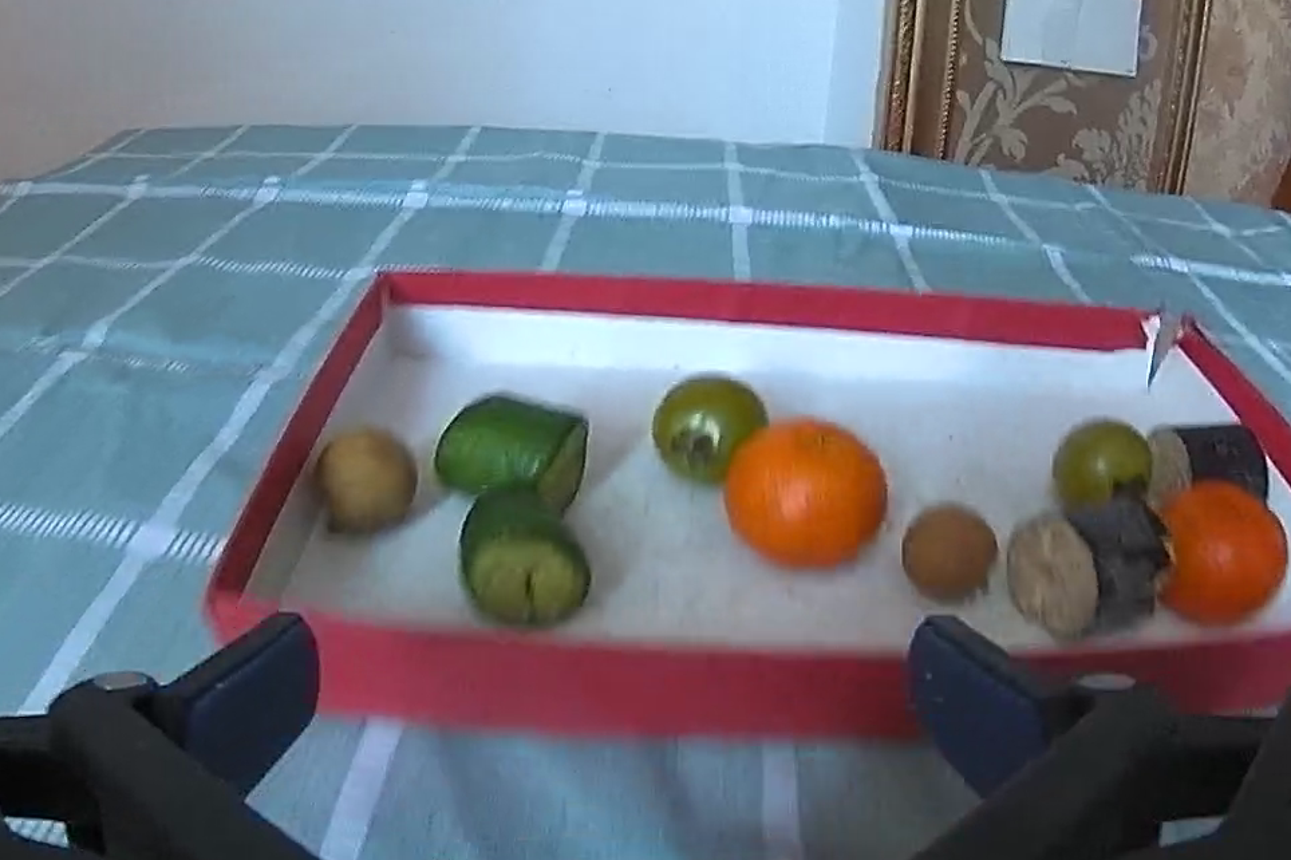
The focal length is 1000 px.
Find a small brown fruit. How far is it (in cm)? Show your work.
Position in the image: (951, 548)
Opposite edges: (929, 598), (966, 507)
Apparent size = sqrt((966 - 929)^2 + (598 - 507)^2) = 98 px
True size: about 2.6 cm
Depth = focal length * true size / apparent size = 1000 * 2.6 / 98 = 26.5 cm
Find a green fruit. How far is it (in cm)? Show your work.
Position in the image: (706, 414)
Opposite edges: (671, 467), (737, 381)
Apparent size = sqrt((737 - 671)^2 + (467 - 381)^2) = 108 px
True size: about 3.1 cm
Depth = focal length * true size / apparent size = 1000 * 3.1 / 108 = 28.7 cm
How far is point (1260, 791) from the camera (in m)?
0.068
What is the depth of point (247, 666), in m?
0.116
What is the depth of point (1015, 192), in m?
0.617
